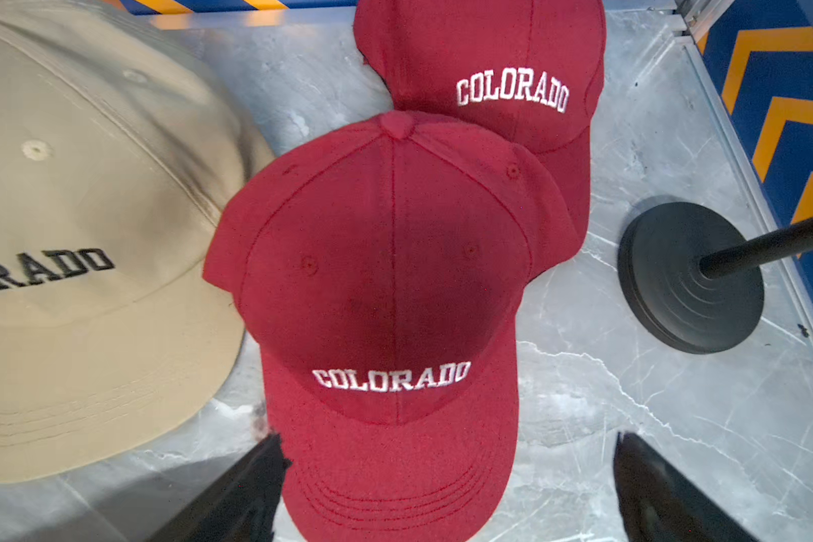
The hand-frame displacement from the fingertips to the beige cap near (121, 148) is 17.1 cm left, 5.8 cm up and 11.7 cm forward.
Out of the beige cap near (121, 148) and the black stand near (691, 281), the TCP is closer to the beige cap.
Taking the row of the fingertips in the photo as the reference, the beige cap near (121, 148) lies above it.
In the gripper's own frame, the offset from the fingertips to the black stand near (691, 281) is 18.2 cm right, 4.1 cm down and 16.4 cm forward.
